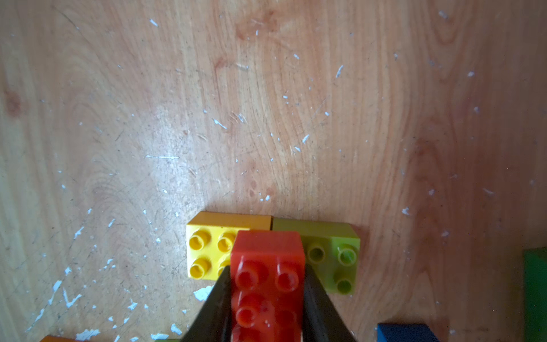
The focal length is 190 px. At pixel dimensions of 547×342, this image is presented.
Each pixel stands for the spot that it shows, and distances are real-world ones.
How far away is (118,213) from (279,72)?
13.8cm

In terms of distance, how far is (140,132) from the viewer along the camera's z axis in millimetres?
124

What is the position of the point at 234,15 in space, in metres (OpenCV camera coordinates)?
(-0.019, -0.081, 0.111)

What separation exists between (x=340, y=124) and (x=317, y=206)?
0.049 meters

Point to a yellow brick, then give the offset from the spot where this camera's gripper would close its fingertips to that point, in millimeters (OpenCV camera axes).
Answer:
[207,252], offset (-35, -5, 15)

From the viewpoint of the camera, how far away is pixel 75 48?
120 millimetres

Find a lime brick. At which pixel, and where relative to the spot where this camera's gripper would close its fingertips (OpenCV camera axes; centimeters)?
(334, 257), offset (3.6, -0.4, 1.0)

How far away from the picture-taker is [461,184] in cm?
11.4

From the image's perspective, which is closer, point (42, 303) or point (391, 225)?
point (391, 225)

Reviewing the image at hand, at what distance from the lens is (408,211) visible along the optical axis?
0.388 feet

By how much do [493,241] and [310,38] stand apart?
159mm

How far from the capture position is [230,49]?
0.371 ft

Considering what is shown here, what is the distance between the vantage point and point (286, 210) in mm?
124

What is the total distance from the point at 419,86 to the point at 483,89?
0.111 feet

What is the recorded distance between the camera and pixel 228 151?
121 millimetres

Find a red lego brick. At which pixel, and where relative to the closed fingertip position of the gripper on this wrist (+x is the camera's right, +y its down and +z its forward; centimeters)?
(268, 275), offset (-0.1, -1.0, -1.8)

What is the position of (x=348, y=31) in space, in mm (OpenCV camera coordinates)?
(45, -70, 107)

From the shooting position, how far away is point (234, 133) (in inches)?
4.70

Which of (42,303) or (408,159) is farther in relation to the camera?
(42,303)
